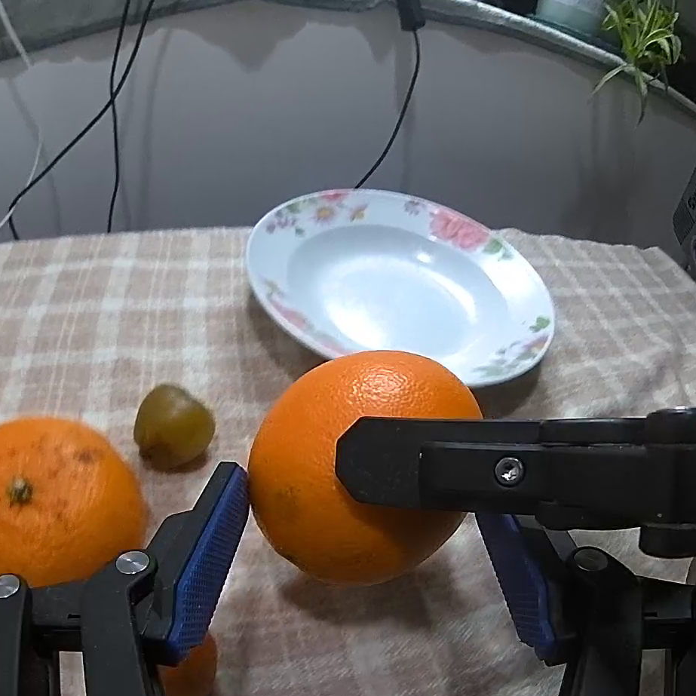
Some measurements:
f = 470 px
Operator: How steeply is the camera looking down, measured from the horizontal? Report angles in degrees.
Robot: About 43°
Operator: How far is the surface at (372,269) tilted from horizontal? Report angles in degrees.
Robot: About 9°
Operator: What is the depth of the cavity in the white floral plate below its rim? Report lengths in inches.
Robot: About 1.0 inches
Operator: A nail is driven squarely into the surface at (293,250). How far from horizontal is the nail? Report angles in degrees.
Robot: About 58°
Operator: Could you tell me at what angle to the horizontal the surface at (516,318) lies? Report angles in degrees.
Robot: About 34°
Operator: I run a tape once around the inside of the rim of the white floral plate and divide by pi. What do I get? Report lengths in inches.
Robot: About 6.4 inches
